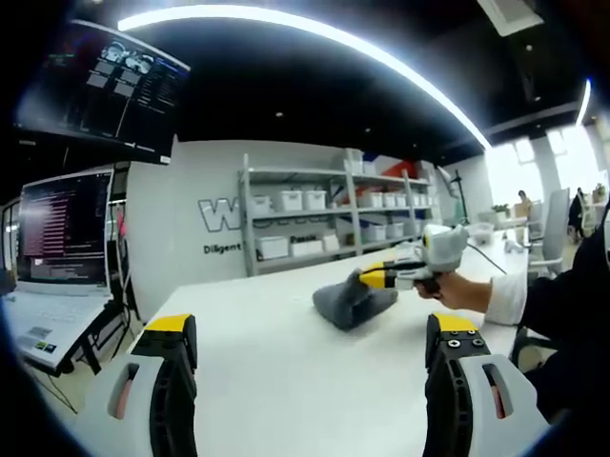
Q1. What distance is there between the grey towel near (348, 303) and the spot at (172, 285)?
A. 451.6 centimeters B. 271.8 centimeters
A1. B

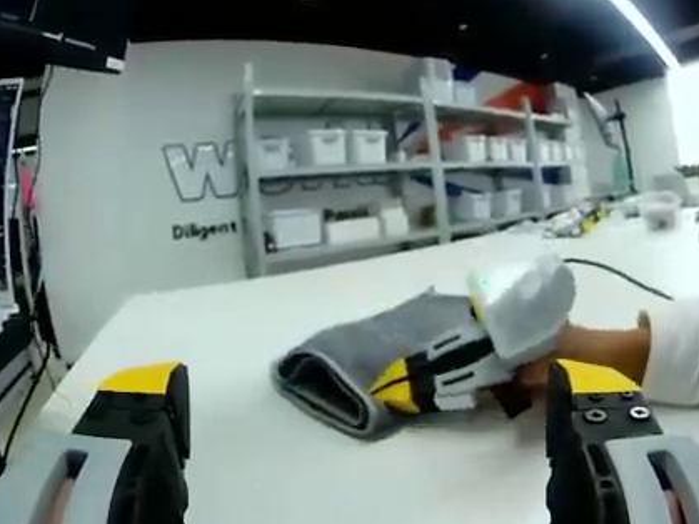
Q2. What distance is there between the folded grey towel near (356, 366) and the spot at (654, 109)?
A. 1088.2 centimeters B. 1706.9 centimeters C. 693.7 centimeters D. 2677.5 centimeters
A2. C

